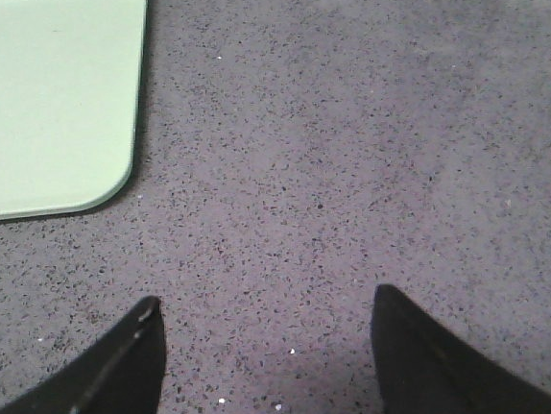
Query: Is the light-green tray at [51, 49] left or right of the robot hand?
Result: Left
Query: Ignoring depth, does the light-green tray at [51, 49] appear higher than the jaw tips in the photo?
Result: Yes
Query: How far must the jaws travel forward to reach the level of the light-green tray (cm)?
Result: Roughly 32.2 centimetres
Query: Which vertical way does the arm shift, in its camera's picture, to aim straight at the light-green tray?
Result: Up
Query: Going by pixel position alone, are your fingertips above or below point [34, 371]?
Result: Above
